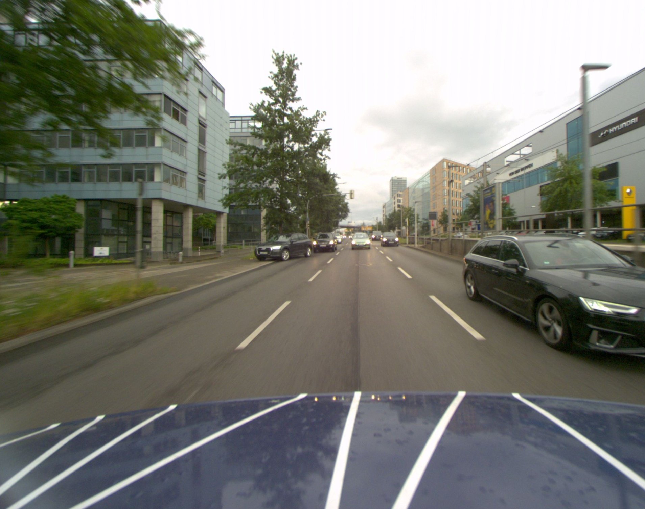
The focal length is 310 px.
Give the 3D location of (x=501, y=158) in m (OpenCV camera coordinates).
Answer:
(43.37, -23.05, 68.57)

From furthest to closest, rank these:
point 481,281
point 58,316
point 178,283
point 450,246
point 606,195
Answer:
point 606,195 > point 450,246 > point 178,283 > point 58,316 > point 481,281

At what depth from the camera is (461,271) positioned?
6742 millimetres

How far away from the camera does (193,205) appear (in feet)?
121

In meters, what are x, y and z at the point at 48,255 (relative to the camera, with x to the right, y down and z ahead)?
(-23.43, 0.03, 29.94)

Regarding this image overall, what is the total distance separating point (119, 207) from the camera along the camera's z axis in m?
34.4

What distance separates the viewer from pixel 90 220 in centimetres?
3262

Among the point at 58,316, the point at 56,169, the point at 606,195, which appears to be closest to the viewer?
the point at 58,316

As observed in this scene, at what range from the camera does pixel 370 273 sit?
12486mm

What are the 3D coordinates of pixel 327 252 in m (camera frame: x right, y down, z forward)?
(0.64, -0.19, 25.82)

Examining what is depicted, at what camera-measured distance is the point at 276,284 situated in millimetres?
10778

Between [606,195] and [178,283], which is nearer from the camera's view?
[178,283]

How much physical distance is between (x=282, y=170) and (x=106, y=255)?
17.0 metres

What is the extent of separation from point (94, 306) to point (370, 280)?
23.8 feet

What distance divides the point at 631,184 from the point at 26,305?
54839 mm

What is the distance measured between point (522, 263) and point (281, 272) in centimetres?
983

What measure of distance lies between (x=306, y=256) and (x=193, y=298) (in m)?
12.4

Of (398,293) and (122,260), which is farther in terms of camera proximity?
(122,260)

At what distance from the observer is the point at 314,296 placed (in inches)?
335

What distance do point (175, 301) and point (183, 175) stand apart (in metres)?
29.1

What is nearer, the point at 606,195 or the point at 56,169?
the point at 56,169

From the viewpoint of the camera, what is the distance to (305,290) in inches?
368

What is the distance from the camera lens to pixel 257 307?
24.7ft
